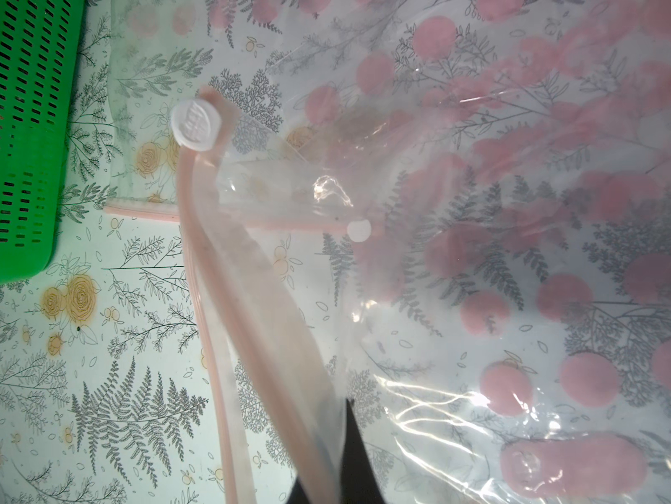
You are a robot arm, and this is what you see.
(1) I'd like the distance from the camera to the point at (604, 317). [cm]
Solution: 15.2cm
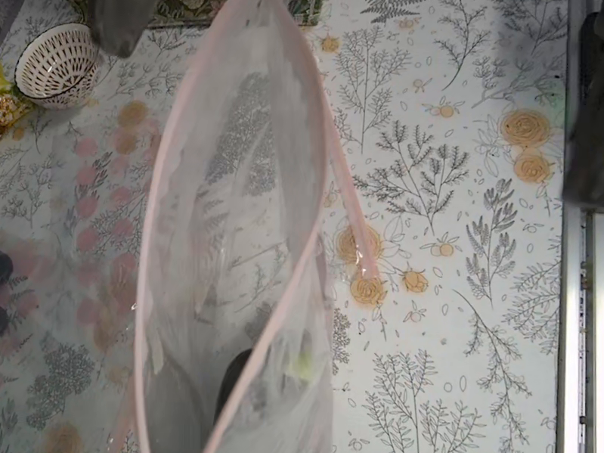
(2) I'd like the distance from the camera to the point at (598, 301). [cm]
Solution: 46.7cm
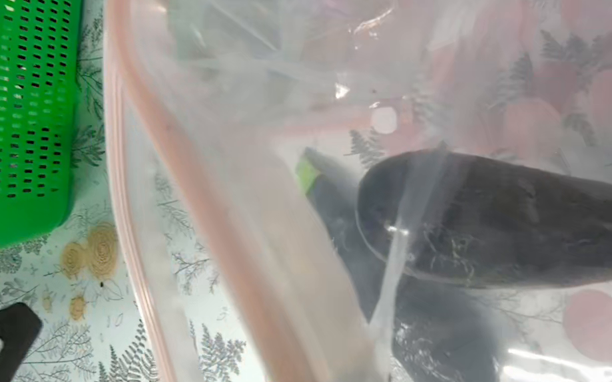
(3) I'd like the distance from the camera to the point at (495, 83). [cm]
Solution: 22.9cm
